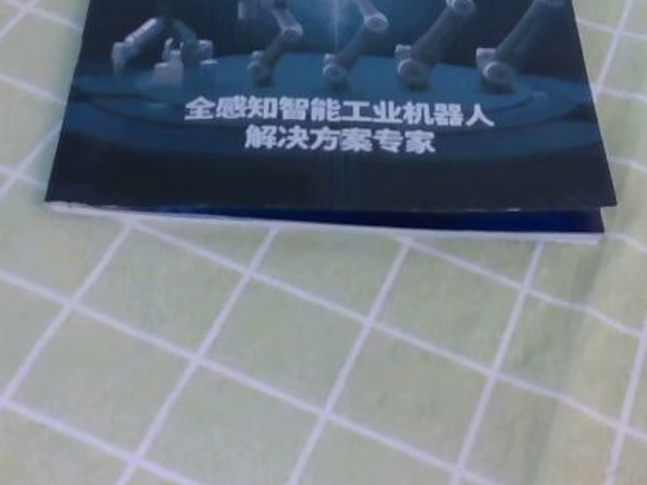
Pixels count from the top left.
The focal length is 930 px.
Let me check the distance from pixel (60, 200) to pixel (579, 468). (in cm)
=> Roughly 21.0 cm in a straight line.
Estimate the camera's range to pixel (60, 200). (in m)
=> It's 0.356 m away.
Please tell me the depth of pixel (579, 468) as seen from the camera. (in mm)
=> That's 316 mm.
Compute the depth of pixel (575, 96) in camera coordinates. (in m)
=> Depth: 0.406 m.
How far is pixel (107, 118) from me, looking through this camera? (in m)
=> 0.378 m or so.
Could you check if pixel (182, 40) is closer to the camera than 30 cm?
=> no
